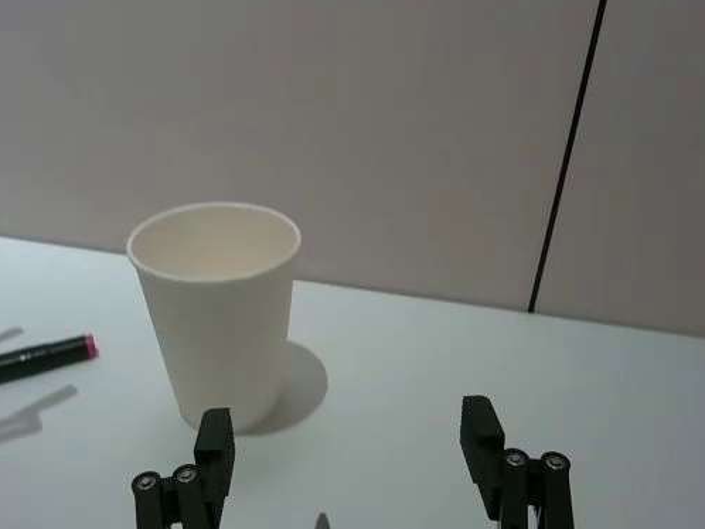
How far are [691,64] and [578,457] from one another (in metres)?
0.246

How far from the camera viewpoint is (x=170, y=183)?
0.458 metres

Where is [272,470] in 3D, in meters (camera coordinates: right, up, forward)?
(-0.044, -0.112, 0.304)

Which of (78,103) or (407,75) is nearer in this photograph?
(407,75)

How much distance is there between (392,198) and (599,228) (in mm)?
150

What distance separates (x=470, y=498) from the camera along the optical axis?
11.74 inches

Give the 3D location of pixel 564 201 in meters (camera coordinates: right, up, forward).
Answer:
(0.151, 0.045, 0.401)

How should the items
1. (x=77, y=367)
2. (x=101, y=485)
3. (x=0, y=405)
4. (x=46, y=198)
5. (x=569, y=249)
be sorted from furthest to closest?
(x=46, y=198) > (x=569, y=249) > (x=77, y=367) > (x=0, y=405) > (x=101, y=485)

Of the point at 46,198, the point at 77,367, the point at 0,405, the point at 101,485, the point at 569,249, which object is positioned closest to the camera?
the point at 101,485

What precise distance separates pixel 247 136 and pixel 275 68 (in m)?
0.058

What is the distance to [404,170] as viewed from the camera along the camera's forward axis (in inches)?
16.25

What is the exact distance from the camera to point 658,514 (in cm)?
29.9

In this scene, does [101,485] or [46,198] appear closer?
[101,485]

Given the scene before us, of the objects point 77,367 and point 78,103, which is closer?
point 77,367

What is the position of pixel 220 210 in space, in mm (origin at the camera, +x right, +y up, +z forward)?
(-80, 33, 332)

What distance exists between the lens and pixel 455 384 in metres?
0.374

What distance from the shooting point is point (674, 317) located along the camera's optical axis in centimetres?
42.8

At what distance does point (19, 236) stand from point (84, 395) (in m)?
0.253

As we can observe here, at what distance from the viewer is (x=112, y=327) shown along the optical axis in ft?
1.313

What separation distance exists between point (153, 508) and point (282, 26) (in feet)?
1.081

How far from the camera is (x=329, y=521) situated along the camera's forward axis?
279 mm

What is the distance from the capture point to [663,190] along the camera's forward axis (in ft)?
1.256

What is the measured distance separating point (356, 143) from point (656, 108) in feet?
0.650
